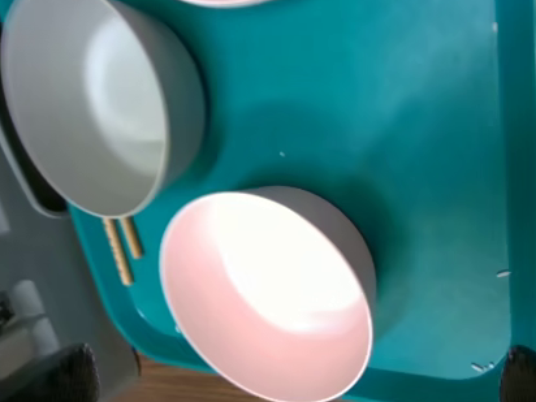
**What is the remaining forward travel for the fingers to reach the pink bowl near (267, 268)?
1. 14.7cm
2. 8.9cm**
1

**is the pink bowl near (267, 268) on the gripper's right side
1. Yes
2. No**
2

